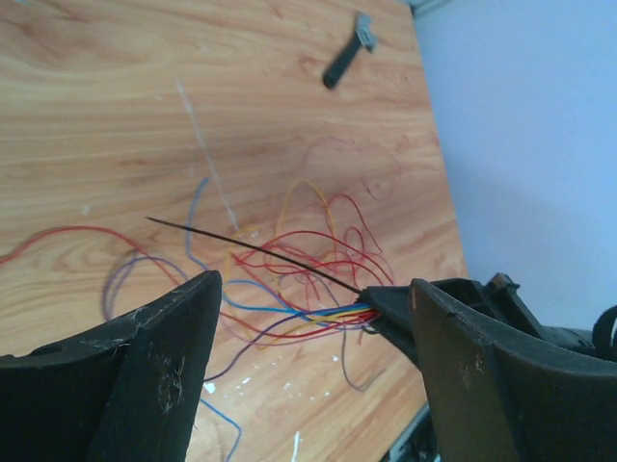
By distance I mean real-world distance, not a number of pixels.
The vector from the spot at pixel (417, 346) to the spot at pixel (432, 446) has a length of twenty-four inches.
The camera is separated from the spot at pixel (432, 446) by twenty-five inches.
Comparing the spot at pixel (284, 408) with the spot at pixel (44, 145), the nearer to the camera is the spot at pixel (44, 145).
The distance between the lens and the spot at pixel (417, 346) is five inches.
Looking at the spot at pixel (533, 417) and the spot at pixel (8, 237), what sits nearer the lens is the spot at pixel (533, 417).
